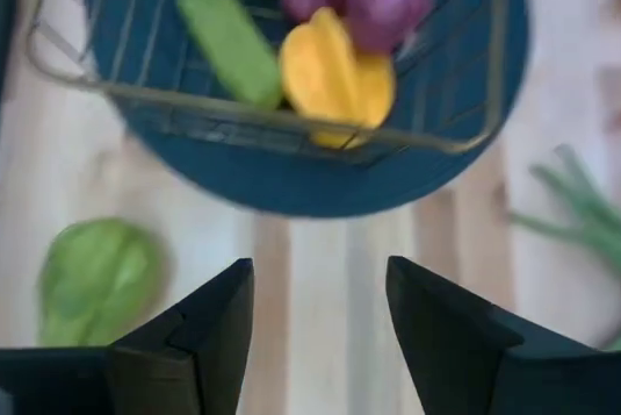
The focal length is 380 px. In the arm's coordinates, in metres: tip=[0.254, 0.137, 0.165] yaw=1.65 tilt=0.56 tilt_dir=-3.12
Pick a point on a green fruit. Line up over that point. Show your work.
Green fruit: at (100, 271)
Going straight down, the gripper lands at: (292, 283)
Gap right in the picture: about -0.117 m
Gap up in the picture: about 0.006 m
Picture right, in the arm's axes = (cos(yaw), sin(yaw)) = (cos(1.65), sin(1.65)) = (-0.079, 0.997)
Picture up, in the arm's axes = (-sin(yaw), cos(yaw)) = (-0.997, -0.079)
Move = gap right * picture right + gap up * picture up = -0.117 * (-0.079, 0.997) + 0.006 * (-0.997, -0.079) = (0.003, -0.117) m
New position = tip + move = (0.254, 0.137) + (0.003, -0.117) = (0.257, 0.020) m
Length of the move = sqrt(0.003^2 + (-0.117)^2) = 0.117 m
Lined up before the move (within 0.02 m)? 0.117 >= 0.02, so no
